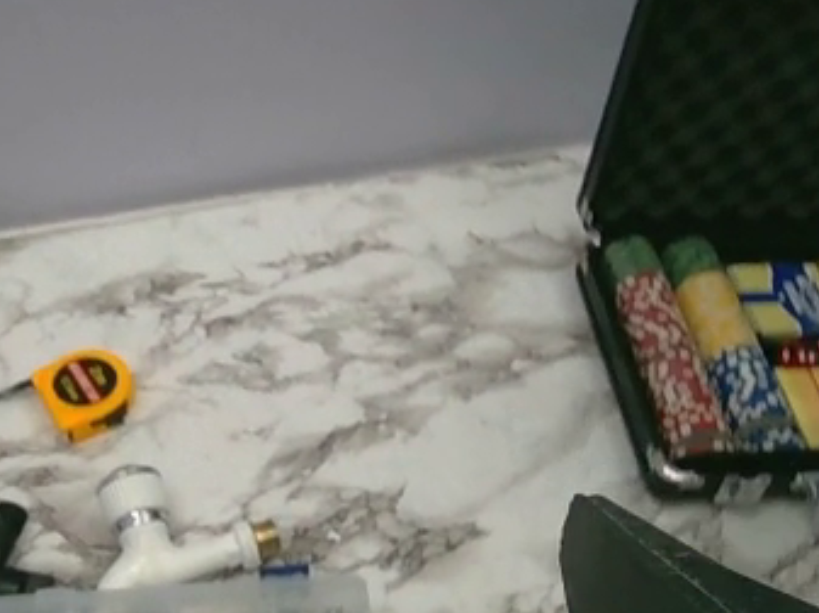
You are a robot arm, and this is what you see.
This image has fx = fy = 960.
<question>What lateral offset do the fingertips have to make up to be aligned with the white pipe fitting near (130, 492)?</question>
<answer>Should be 9.8 cm left.</answer>
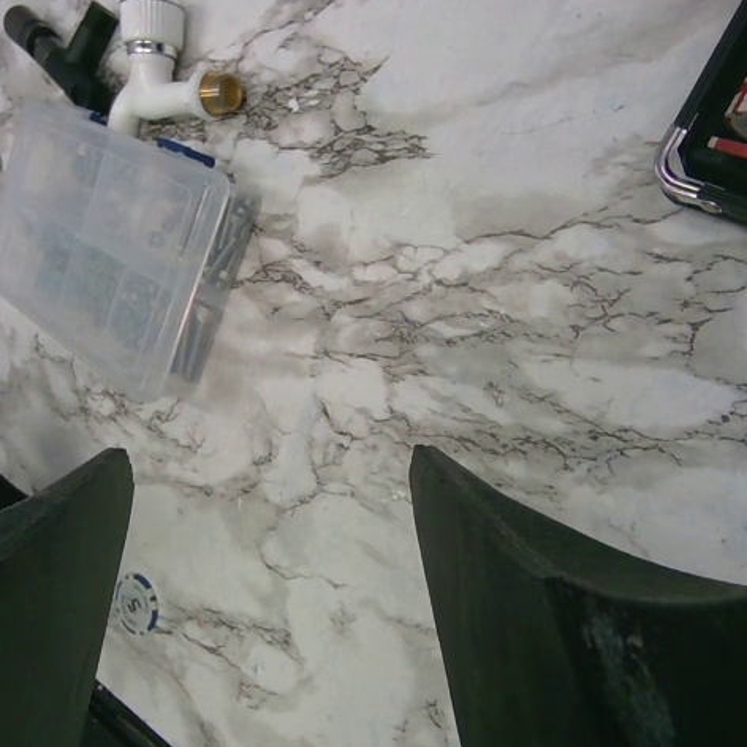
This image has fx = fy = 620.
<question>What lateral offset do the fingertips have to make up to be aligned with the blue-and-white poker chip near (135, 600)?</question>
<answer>Should be 10.0 cm left.</answer>
